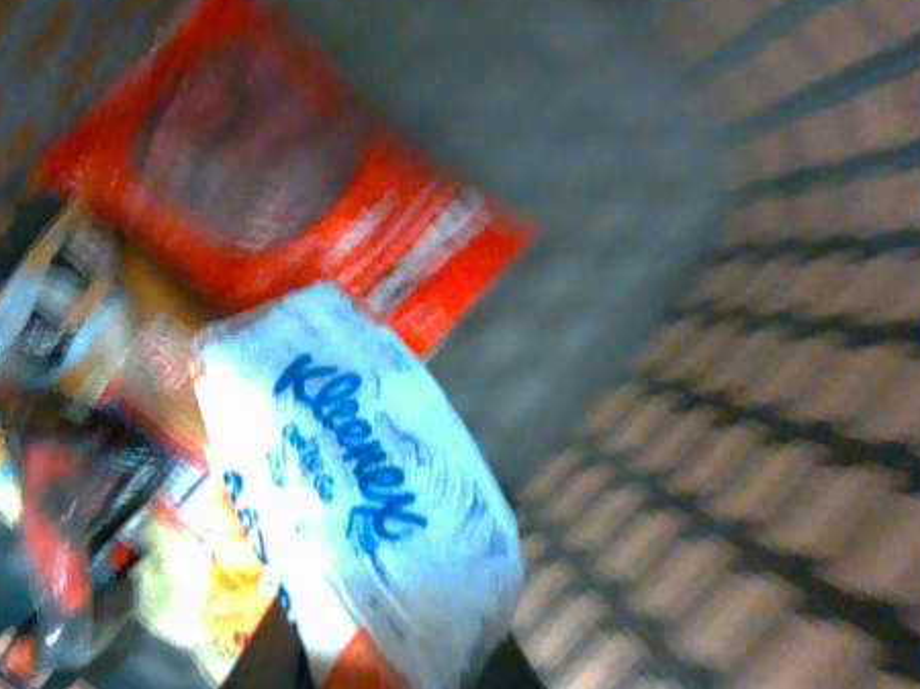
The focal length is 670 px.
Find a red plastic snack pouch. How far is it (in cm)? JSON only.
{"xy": [230, 156], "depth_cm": 25.0}
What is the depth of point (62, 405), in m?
0.248
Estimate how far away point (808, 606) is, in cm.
15.4
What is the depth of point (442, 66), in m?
0.283
